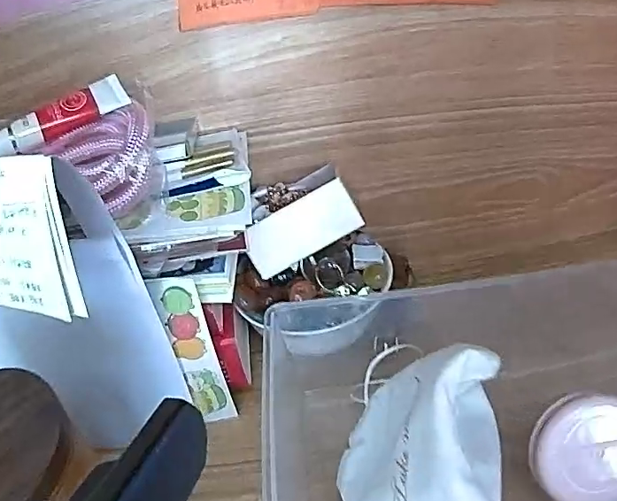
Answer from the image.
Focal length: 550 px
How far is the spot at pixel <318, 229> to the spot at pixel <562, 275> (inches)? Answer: roughly 6.0in
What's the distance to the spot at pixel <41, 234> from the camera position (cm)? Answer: Estimated at 19.4cm.
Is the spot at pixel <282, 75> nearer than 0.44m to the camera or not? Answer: yes
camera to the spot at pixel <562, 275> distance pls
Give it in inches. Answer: About 11.9in.
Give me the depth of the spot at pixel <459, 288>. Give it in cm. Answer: Close to 30.5cm.
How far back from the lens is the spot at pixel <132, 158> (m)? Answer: 0.276m.
